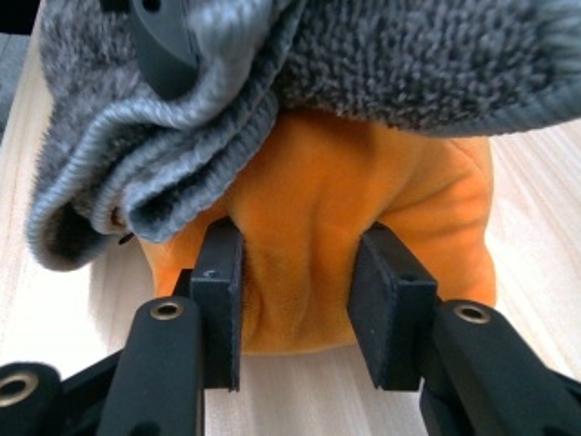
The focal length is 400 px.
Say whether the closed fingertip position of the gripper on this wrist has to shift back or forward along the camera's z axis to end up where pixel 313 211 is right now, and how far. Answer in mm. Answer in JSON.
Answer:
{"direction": "back", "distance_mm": 27}

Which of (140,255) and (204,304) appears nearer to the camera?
(204,304)

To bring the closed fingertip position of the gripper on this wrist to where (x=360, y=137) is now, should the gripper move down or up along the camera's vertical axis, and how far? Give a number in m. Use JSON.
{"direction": "up", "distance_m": 0.023}

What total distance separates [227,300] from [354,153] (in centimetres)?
3.9

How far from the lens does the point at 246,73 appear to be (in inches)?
2.79

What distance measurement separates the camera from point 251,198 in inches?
3.23

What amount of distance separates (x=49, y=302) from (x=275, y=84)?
0.433 feet

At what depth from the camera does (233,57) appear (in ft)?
0.218

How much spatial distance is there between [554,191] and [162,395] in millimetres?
231

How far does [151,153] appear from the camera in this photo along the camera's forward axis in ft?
0.281

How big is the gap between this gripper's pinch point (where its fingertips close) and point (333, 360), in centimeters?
6.2

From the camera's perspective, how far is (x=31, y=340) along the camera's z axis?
5.52 inches

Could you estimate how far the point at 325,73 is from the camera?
75mm

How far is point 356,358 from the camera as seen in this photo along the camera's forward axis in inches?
5.96

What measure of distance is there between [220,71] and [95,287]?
124 mm

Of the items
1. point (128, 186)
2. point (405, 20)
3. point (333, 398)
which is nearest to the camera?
point (405, 20)

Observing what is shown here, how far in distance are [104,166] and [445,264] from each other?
8.5 cm

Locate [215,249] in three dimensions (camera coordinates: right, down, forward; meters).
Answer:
(-0.015, 0.006, 0.080)

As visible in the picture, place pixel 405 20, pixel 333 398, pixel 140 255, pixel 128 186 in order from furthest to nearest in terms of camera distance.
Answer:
pixel 140 255
pixel 333 398
pixel 128 186
pixel 405 20

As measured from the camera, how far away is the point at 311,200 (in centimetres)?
8.4

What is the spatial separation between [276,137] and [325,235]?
25 millimetres

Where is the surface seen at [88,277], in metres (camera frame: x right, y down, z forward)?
(-0.085, 0.025, 0.158)

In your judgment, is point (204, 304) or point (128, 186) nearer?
point (204, 304)

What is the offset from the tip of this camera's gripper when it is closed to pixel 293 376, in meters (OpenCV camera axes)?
(0.002, 0.051, 0.032)

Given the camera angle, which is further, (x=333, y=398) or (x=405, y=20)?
(x=333, y=398)

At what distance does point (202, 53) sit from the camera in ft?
0.218

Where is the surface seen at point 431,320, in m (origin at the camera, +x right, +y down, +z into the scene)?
(0.025, 0.019, 0.074)
